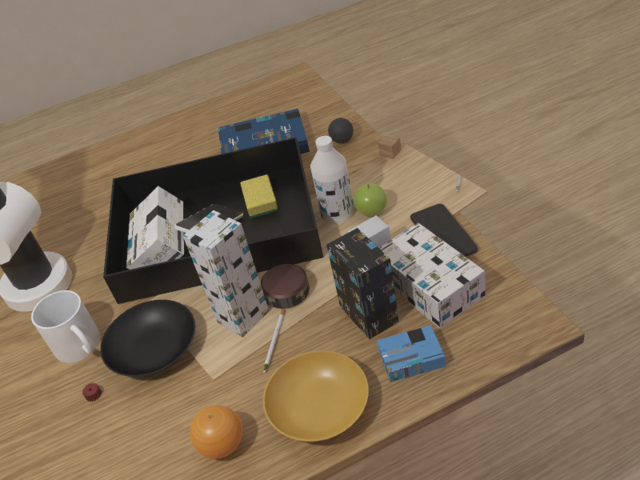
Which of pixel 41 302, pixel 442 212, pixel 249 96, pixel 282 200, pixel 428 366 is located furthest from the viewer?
pixel 249 96

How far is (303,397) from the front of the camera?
3.825 feet

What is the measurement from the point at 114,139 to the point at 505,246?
4.382 feet

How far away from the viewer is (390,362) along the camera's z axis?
1.157m

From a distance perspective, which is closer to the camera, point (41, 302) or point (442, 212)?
point (41, 302)

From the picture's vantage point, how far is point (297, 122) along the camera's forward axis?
167.6 cm

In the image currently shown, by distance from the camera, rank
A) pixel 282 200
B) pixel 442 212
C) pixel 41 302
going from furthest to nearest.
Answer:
pixel 282 200
pixel 442 212
pixel 41 302

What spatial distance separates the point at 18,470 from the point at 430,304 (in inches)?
27.87

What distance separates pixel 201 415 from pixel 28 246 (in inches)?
20.54

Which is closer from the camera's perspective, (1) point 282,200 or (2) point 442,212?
(2) point 442,212

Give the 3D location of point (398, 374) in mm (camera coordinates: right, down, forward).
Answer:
(123, 212, 1155)

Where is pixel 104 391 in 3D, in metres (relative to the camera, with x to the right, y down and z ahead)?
(-0.366, 0.257, 1.245)

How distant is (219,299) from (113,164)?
656 millimetres

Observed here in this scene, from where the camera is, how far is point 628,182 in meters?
2.593

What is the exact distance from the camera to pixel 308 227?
1.453 metres

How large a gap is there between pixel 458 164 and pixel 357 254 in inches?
68.96

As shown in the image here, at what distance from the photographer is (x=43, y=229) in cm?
159.8

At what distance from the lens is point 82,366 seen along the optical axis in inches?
50.97

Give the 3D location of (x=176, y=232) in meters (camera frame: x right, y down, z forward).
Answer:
(-0.275, -0.015, 1.404)

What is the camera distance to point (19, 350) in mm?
1346

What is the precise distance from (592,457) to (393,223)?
93.1 centimetres

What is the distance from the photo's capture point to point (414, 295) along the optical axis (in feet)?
4.072
